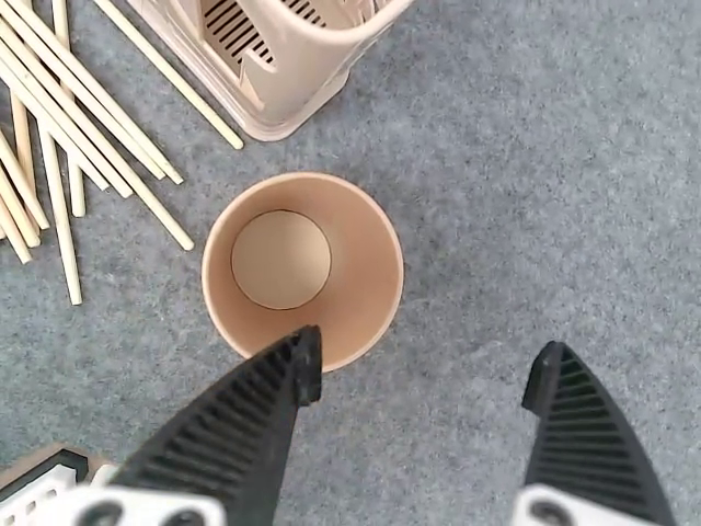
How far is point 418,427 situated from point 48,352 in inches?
8.30

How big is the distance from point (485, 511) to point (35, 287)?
29.9 centimetres

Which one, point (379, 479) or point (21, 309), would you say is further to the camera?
point (379, 479)

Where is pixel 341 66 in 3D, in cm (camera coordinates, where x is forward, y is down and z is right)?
(15.5, -6.2, -0.6)

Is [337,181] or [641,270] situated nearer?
[337,181]

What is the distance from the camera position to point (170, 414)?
268 mm

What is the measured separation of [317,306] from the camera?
256 mm

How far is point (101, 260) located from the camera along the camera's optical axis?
0.253 m

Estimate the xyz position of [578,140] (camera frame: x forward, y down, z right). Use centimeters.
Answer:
(32.7, -8.1, 14.3)

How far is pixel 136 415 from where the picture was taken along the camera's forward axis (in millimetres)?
263

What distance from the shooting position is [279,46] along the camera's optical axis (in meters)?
0.139

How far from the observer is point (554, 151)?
12.72 inches

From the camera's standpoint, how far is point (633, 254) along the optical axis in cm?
34.6

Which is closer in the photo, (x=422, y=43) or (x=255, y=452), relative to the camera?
(x=255, y=452)

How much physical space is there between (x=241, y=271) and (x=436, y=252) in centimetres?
11.9

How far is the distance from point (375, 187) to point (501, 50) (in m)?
0.118

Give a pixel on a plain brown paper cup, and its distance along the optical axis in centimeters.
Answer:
[300, 263], 26.6 centimeters

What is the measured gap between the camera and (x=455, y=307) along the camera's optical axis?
1.019ft
